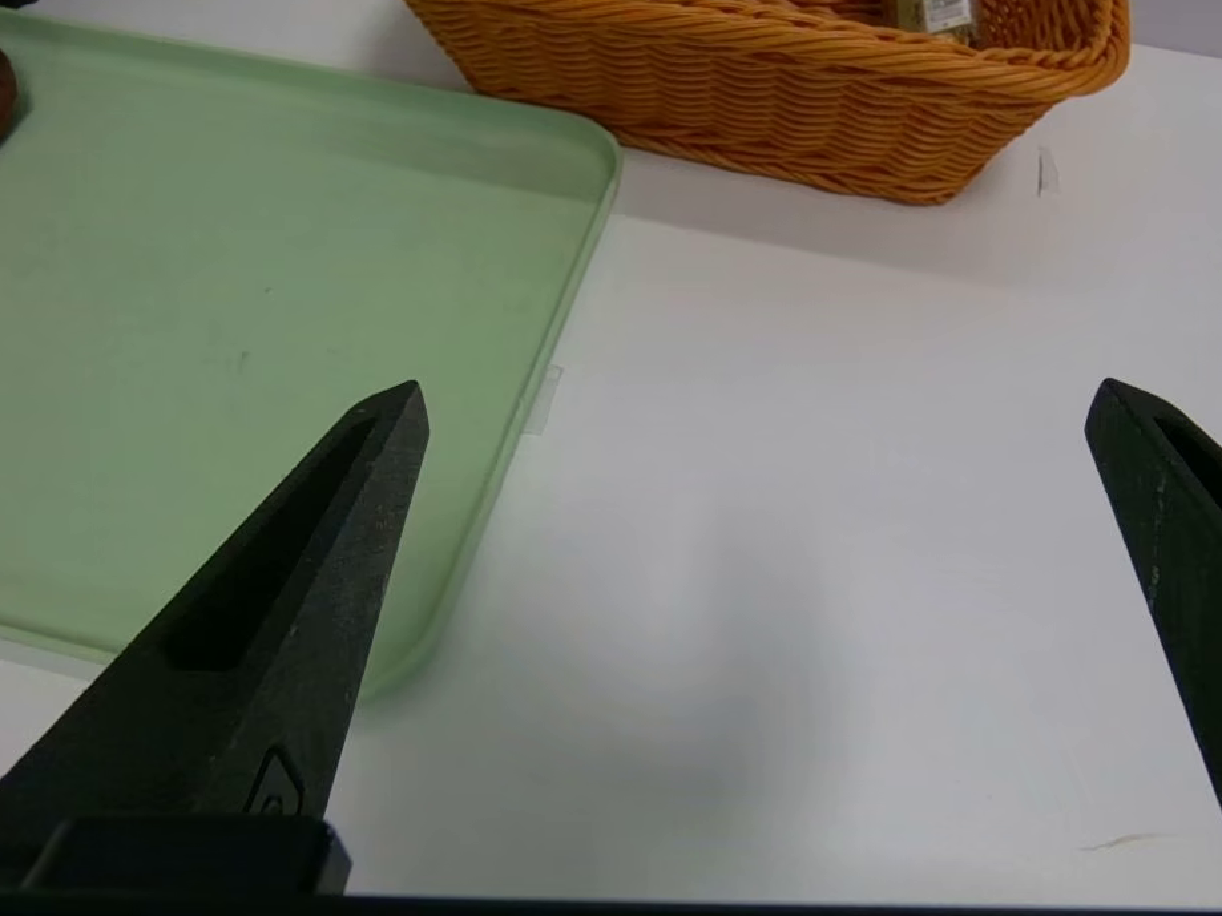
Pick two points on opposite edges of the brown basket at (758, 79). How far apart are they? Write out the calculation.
Actual span ≈ 25.7 cm
Opposite edges: (470, 82), (1112, 82)
Apparent span = 1112 - 470 = 642 px
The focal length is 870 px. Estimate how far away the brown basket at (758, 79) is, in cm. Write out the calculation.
Distance = focal length · actual span / apparent span = 870 · 25.7 / 642 = 34.8 cm
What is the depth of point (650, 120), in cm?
37.4
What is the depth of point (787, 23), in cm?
29.5
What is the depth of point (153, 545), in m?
0.265
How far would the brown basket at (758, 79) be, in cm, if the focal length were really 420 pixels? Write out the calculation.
Distance = focal length · actual span / apparent span = 420 · 25.7 / 642 = 16.8 cm
